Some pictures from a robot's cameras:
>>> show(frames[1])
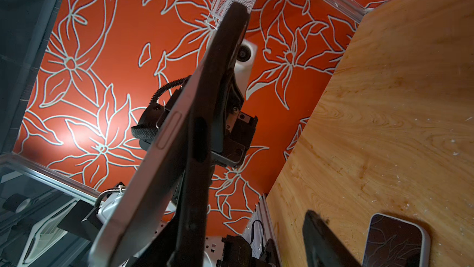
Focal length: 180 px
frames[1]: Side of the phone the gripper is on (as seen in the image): left
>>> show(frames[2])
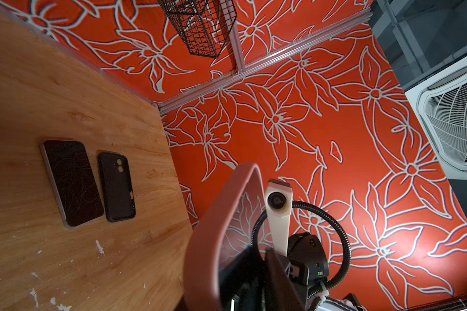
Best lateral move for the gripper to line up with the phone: left.
